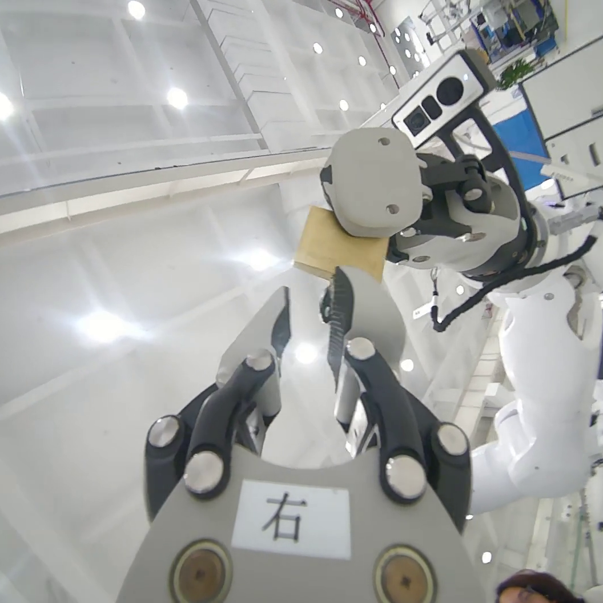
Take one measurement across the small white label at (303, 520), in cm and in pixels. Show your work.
Real span ≈ 2.5 cm
Edges: (236, 514), (350, 525)
Apparent span = √((350 - 236)² + (525 - 514)²) = 115 px
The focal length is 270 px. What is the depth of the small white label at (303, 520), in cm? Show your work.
Depth = focal length · real span / apparent span = 270 · 2.5 / 115 = 5.9 cm
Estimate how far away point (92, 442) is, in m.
1.868
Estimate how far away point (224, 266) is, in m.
2.800
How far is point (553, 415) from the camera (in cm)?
31.9
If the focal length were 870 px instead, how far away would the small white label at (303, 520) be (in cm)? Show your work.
Depth = focal length · real span / apparent span = 870 · 2.5 / 115 = 18.9 cm
